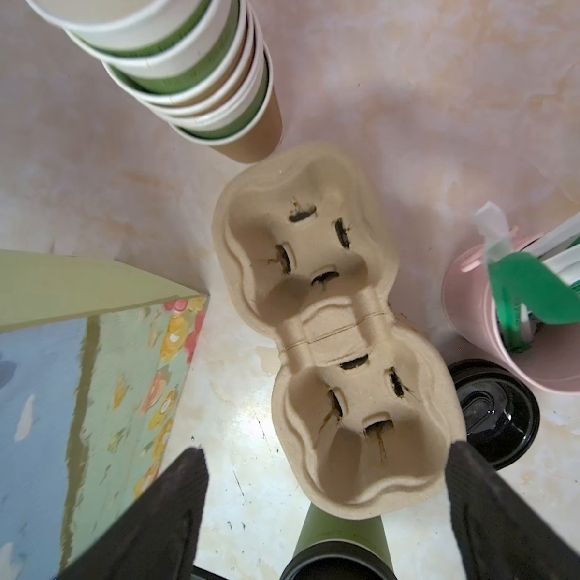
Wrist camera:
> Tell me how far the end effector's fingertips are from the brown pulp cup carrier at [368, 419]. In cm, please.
15.1 cm
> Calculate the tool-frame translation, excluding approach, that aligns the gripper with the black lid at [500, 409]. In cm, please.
right by 16.1 cm and down by 14.5 cm
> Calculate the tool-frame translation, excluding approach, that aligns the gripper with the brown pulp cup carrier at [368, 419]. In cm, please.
right by 3.4 cm and down by 10.4 cm
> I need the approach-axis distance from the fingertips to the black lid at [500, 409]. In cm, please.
14.7 cm
